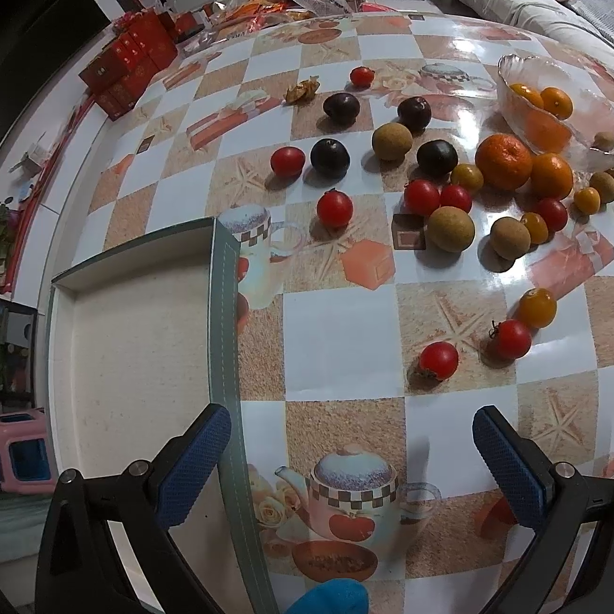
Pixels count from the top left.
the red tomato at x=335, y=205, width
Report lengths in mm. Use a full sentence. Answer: The width of the red tomato at x=335, y=205 is 22 millimetres.
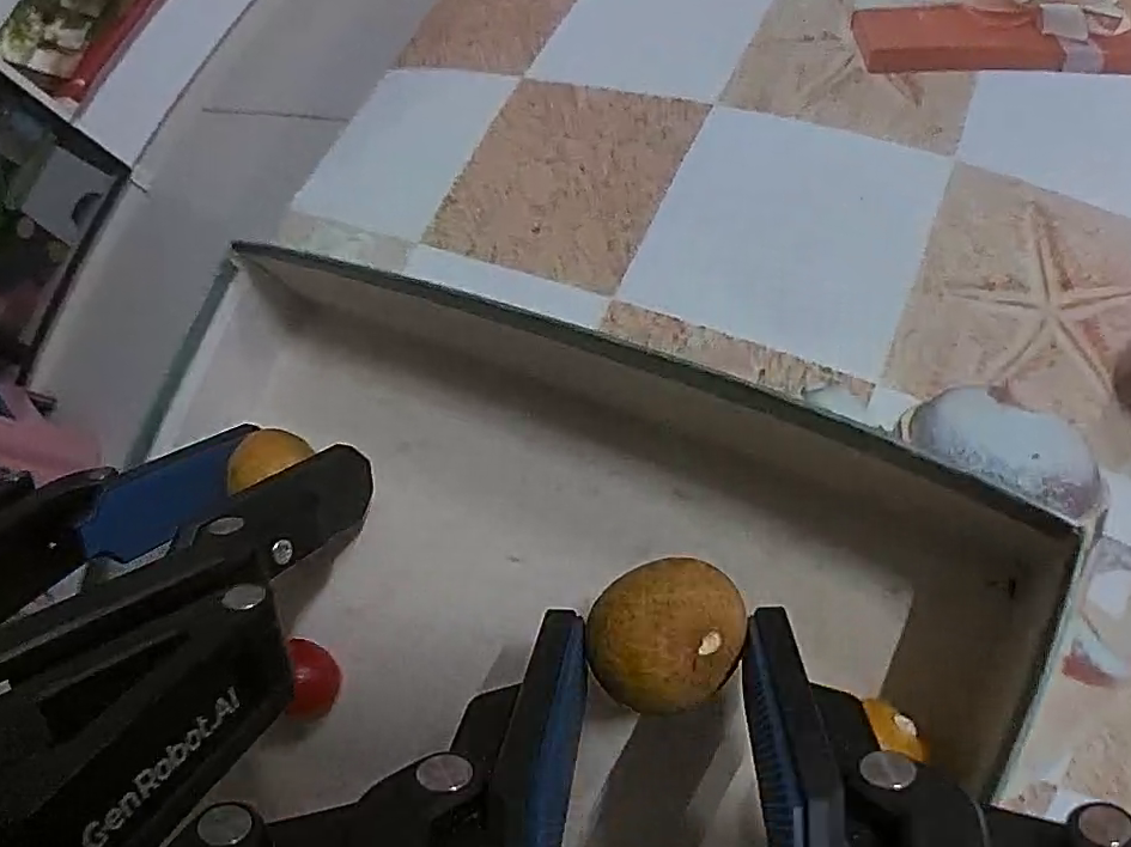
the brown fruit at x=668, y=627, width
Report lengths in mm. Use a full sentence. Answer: The width of the brown fruit at x=668, y=627 is 24 millimetres.
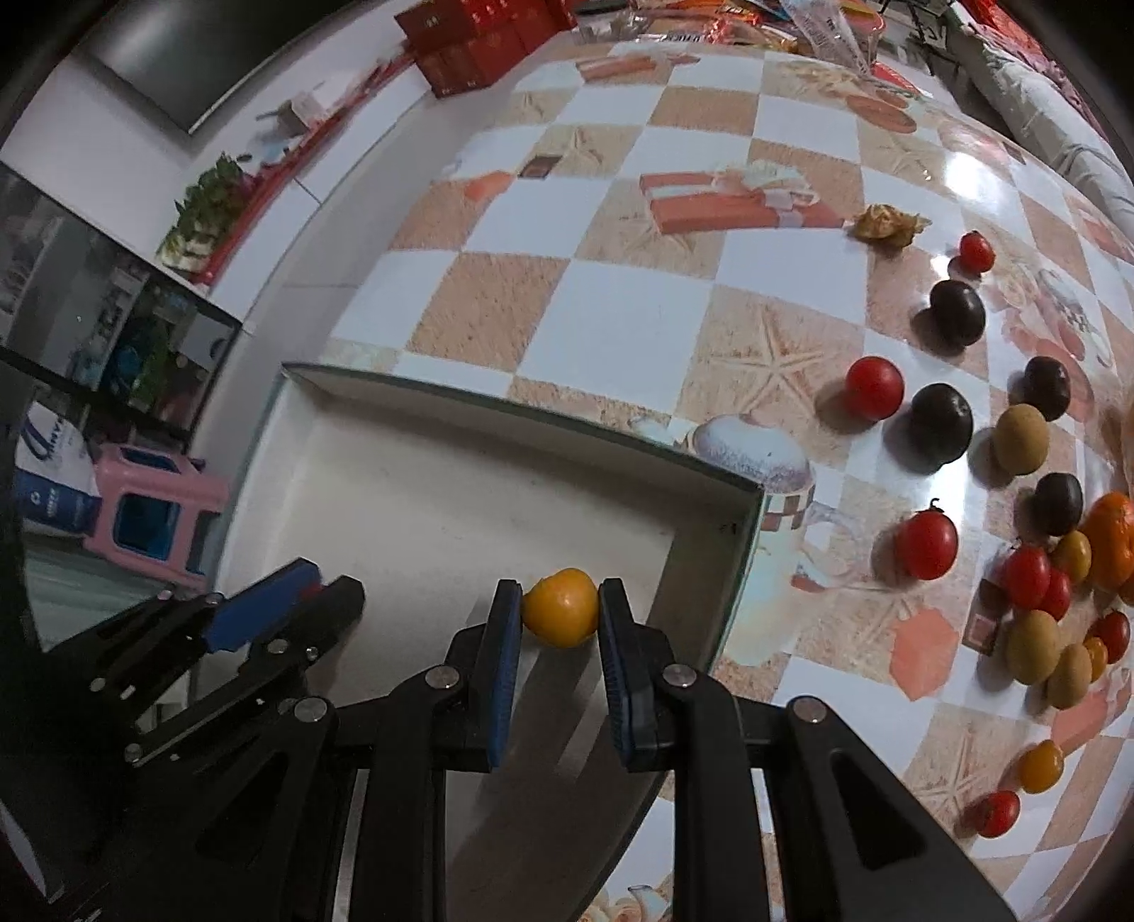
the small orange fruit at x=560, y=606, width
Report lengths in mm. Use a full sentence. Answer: The width of the small orange fruit at x=560, y=606 is 20 millimetres.
